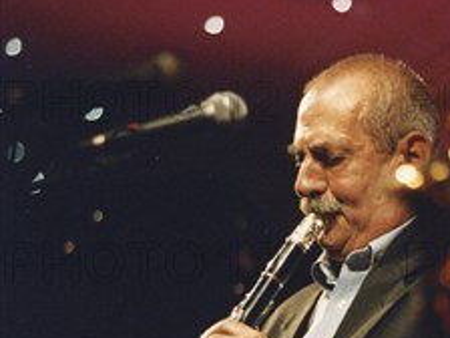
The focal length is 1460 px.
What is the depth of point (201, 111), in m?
2.553
